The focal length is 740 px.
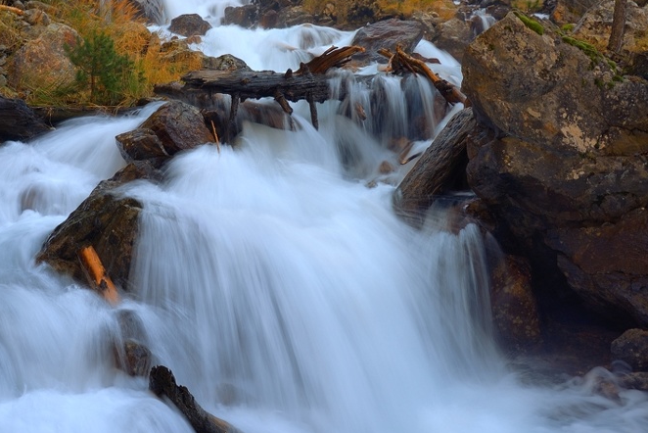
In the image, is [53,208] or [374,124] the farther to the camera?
[374,124]

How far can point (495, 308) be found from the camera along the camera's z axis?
710cm

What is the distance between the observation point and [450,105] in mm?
11131

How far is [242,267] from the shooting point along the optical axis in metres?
6.87

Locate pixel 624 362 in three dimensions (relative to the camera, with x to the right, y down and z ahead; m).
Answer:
(2.44, 1.20, 6.49)

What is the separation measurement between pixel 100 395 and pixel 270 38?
12.9 metres

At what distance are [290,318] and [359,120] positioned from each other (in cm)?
479

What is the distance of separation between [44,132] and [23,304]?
4392mm

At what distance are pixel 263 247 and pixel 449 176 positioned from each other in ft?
7.55

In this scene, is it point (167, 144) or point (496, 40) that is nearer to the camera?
point (496, 40)

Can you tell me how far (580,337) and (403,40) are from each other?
10.3 meters

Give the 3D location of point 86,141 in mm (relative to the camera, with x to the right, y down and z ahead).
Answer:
(-3134, -985, 9439)

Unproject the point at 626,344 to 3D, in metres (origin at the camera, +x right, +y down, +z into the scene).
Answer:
(2.45, 1.04, 6.45)

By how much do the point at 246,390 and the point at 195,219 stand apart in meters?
1.75

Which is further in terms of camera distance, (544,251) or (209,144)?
(209,144)

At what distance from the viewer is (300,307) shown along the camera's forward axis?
6.78 metres

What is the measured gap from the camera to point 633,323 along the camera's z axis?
6595 millimetres

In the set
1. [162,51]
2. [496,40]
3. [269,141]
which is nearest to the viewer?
[496,40]

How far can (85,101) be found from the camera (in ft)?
35.3

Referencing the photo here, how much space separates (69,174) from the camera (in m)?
8.92

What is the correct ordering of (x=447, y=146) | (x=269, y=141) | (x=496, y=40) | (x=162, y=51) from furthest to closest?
(x=162, y=51) > (x=269, y=141) > (x=447, y=146) > (x=496, y=40)

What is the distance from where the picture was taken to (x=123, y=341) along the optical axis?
5778mm

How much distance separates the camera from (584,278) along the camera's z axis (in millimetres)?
6585
